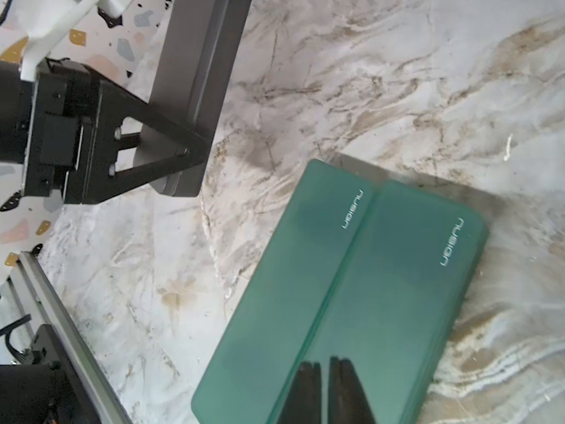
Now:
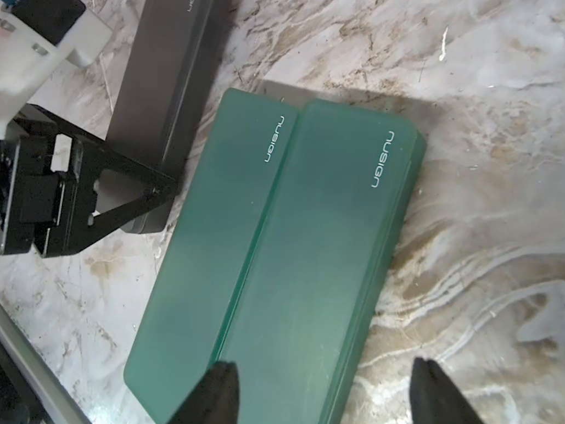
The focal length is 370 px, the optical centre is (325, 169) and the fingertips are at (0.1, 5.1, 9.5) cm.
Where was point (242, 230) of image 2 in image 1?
[315, 286]
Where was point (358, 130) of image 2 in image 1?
[430, 212]
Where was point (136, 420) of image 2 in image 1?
out of view
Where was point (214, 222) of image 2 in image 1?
[290, 274]
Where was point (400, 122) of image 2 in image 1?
[467, 210]
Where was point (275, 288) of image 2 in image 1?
[345, 342]
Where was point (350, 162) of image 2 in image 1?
[421, 239]
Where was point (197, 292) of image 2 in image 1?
[270, 336]
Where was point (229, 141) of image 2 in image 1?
[309, 204]
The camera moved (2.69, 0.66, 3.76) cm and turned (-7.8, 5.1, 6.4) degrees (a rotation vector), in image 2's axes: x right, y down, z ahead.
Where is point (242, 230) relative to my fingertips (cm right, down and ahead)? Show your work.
Same point in image 1: (315, 286)
Lens distortion: small
With the camera's turn undone = (315, 286) rotated by (7.8, -5.1, -6.4) degrees = (293, 235)
Parallax in x = 293 - 242 = 51 px
Pixels from centre = 293 - 325 = -32 px
Depth = (focal length × move right - pixels from centre × move ahead) / parallax = (370 × 2.69 - (-32) × 3.76) / 51 = (995.3 - (-120.32)) / 51 = 1115.62 / 51 = 21.9 cm
Right of the camera ≈ -4.9 cm
Down from the camera ≈ 3.4 cm
From the fingertips = (right, down, depth) - fingertips = (-4.9, 3.4, 21.9) - (0.1, 5.1, 9.5) = (-5.0, -1.7, 12.4) cm
Would closing now pinch that exact spot? no
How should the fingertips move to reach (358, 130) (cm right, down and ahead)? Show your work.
Same point in image 1: (430, 212)
Lens distortion: small
With the camera's turn undone = (430, 212) rotated by (7.8, -5.1, -6.4) degrees = (396, 151)
Parallax in x = 396 - 358 = 38 px
Pixels from centre = 396 - 325 = 71 px
Depth = (focal length × move right - pixels from centre × move ahead) / parallax = (370 × 2.69 - 71 × 3.76) / 38 = (995.3 - 266.96) / 38 = 728.34 / 38 = 19.2 cm
Right of the camera ≈ 1.7 cm
Down from the camera ≈ -1.8 cm
From the fingertips = (right, down, depth) - fingertips = (1.7, -1.8, 19.2) - (0.1, 5.1, 9.5) = (1.6, -6.9, 9.7) cm
Would closing now pinch that exact spot? no
